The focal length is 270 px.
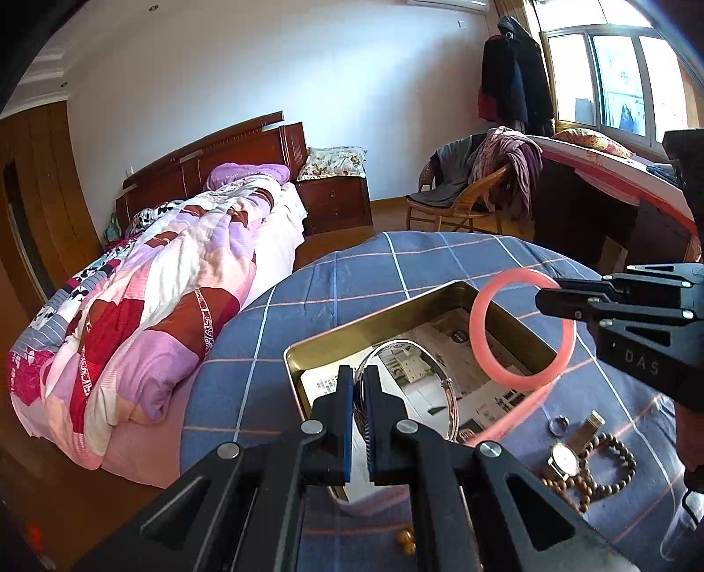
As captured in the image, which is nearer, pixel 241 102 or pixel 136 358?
pixel 136 358

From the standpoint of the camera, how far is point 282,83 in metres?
1.648

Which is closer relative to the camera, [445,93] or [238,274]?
[238,274]

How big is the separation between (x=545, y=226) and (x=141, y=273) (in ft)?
6.416

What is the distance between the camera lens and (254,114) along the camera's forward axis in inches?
69.88

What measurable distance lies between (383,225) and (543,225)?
1.215 meters

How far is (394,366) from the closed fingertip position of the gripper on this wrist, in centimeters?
13.3

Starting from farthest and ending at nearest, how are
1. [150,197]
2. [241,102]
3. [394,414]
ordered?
[150,197], [241,102], [394,414]

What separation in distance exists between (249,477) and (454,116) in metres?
2.699

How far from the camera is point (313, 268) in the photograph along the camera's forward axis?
0.409 m

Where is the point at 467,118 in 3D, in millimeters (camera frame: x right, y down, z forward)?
(1038, -1709, 1908)

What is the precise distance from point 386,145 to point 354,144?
27.4 centimetres

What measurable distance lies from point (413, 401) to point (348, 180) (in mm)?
1940

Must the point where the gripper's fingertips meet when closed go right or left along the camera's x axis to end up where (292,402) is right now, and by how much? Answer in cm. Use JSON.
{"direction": "left", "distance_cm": 5.8}

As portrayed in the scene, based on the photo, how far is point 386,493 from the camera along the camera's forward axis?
0.417ft

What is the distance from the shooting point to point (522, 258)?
1.175 feet

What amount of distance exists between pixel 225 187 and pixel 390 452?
75.72 inches

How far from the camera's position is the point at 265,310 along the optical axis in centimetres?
34.2

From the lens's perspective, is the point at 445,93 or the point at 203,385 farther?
the point at 445,93

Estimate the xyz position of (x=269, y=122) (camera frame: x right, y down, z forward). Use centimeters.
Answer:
(-69.7, -146.1, 175.7)

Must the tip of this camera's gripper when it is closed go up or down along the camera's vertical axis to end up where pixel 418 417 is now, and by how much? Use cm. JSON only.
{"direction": "down", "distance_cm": 6.0}

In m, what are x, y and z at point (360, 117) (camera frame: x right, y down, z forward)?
(0.041, -1.574, 1.899)

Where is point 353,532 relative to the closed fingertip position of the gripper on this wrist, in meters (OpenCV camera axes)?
(-0.001, 0.123, 0.007)

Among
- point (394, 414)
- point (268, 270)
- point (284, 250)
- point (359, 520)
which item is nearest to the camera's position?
point (394, 414)

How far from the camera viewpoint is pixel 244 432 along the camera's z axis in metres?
0.209

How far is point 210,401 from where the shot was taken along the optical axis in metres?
0.237

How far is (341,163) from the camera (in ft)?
5.955
